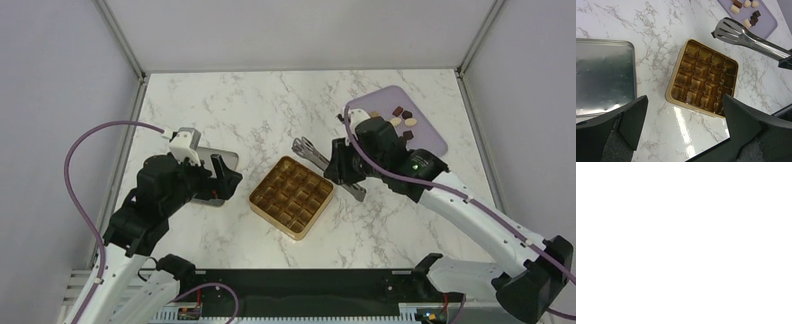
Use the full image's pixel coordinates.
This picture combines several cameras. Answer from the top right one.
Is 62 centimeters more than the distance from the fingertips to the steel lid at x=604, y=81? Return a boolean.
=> true
